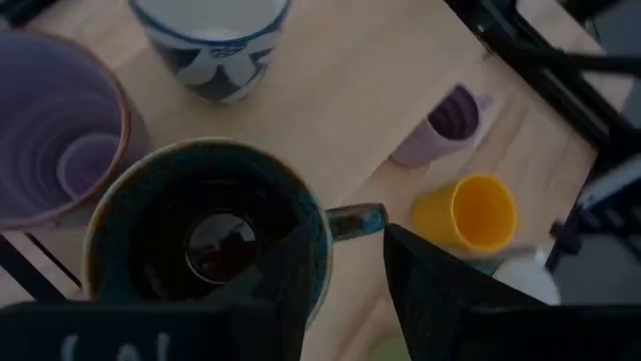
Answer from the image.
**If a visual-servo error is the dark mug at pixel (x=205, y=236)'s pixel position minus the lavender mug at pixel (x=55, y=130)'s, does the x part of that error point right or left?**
right

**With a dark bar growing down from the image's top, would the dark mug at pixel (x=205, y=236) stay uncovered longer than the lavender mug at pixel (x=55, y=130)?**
yes

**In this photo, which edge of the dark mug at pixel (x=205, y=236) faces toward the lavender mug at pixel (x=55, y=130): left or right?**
left

